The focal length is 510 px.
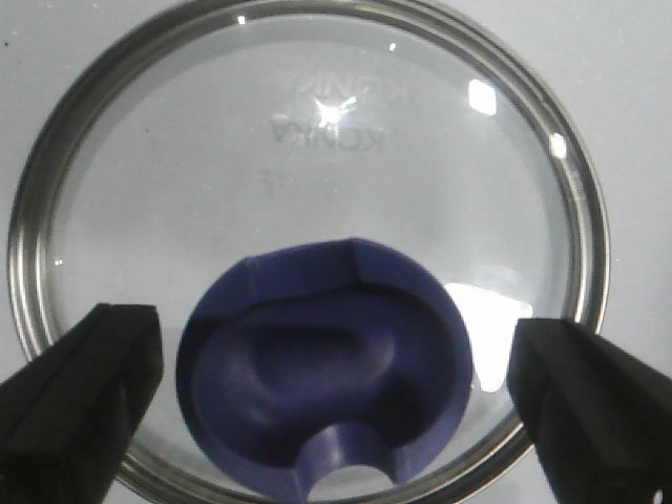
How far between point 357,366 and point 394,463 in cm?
2.1

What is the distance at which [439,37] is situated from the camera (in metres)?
0.148

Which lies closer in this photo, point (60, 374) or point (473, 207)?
point (60, 374)

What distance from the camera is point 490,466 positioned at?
17.1cm

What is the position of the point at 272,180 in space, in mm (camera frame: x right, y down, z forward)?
(-19, -15, 155)

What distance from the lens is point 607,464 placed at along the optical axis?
6.9cm

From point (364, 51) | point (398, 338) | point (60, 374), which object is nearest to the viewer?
point (60, 374)

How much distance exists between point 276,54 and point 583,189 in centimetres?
9.8

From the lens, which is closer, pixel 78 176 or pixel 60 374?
pixel 60 374

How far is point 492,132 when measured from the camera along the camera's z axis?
15.5 cm

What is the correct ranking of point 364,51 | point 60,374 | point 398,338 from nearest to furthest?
point 60,374
point 398,338
point 364,51

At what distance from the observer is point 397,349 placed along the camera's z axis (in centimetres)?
11.3

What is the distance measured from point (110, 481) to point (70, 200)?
0.097 metres

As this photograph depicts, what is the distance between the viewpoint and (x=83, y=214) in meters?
0.154

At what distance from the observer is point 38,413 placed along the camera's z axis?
73mm

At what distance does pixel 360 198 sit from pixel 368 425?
0.224 ft

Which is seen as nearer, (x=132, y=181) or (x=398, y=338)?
(x=398, y=338)

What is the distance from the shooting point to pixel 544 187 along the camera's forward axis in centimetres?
16.0

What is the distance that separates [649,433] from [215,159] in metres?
0.123

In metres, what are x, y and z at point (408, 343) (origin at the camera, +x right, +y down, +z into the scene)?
(0.016, 0.025, 0.112)

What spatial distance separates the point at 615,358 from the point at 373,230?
85 mm

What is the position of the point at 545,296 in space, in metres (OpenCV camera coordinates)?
(0.068, 0.022, 0.168)

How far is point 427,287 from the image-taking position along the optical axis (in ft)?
0.340
